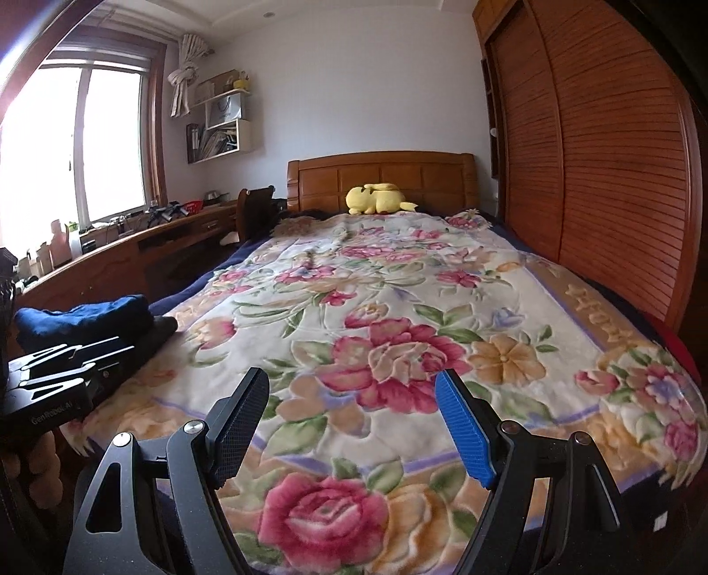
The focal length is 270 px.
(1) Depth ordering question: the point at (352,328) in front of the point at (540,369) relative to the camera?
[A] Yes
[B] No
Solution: B
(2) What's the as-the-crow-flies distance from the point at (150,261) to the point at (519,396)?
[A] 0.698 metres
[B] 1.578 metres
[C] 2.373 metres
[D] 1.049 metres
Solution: B
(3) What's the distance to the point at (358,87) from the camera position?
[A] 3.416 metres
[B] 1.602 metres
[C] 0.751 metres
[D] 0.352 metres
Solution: B
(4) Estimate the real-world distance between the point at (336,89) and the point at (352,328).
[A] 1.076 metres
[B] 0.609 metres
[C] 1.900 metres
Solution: C
